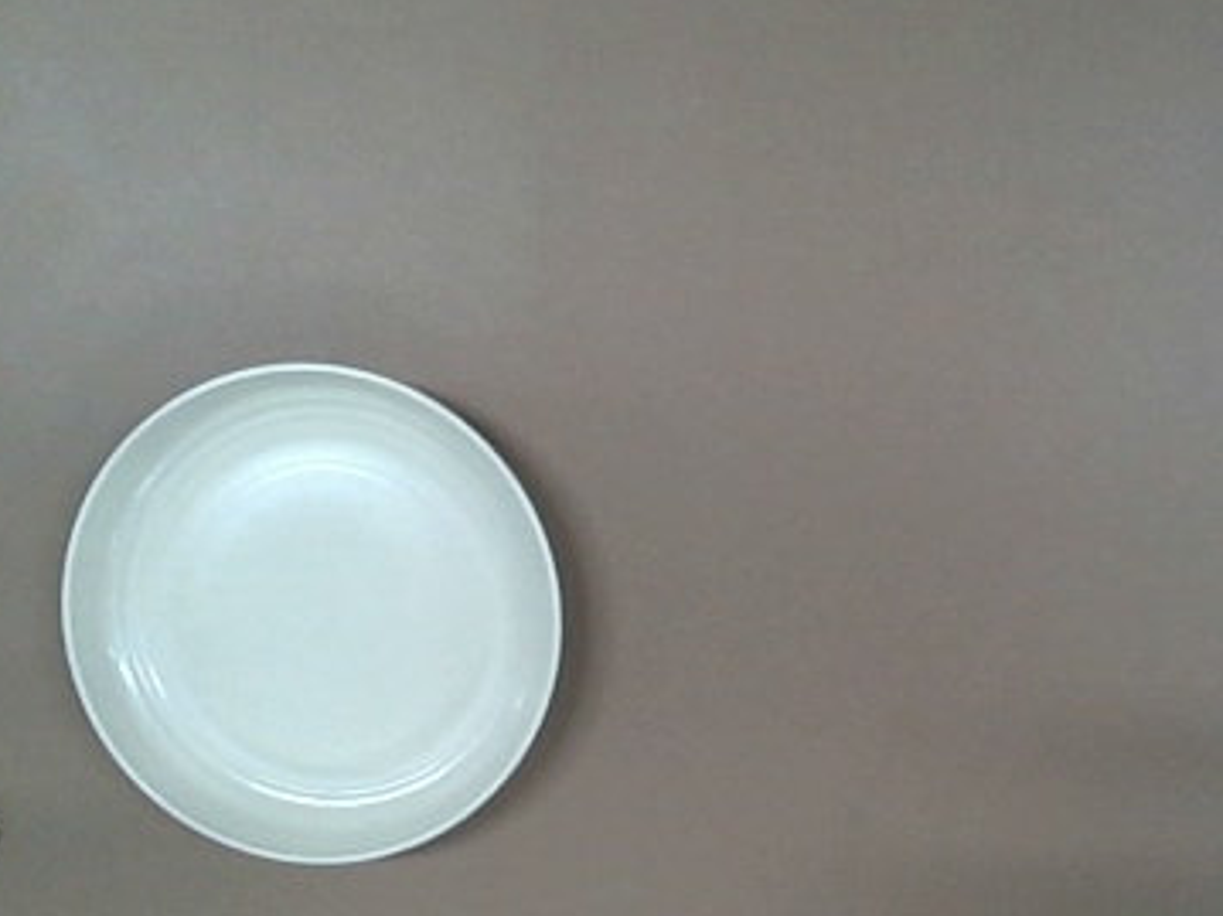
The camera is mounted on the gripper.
Query: Width of the plate @ 311,570 greater than 100 mm?
Result: yes
